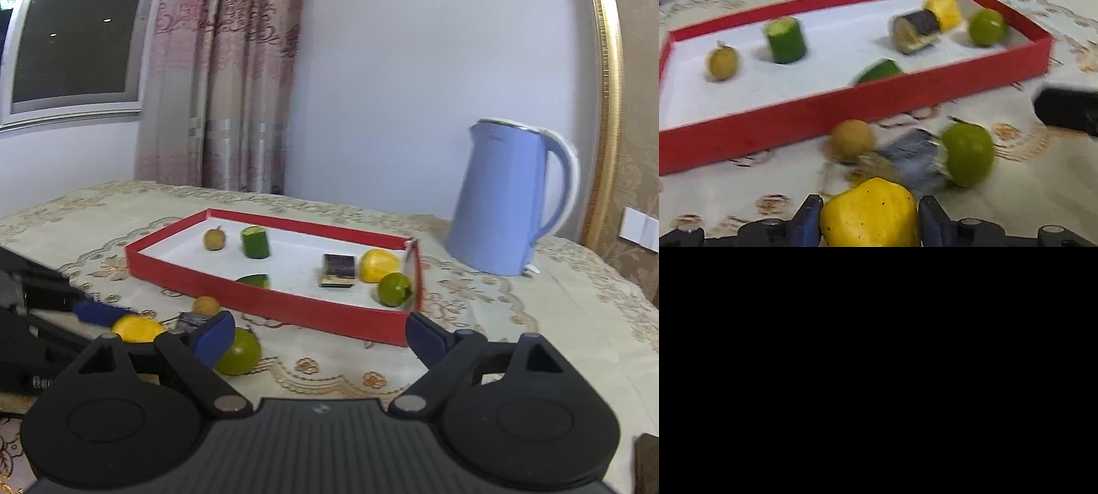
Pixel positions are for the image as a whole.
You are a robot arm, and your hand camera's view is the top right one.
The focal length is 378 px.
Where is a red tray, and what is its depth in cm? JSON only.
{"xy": [844, 108], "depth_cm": 24.1}
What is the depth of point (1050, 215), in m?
0.188
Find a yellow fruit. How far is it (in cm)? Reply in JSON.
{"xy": [872, 235], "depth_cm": 13.1}
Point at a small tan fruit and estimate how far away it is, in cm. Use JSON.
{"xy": [853, 139], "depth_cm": 22.0}
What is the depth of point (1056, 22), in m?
0.398
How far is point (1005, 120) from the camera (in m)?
0.258
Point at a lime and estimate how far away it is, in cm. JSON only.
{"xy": [988, 28], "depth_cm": 32.6}
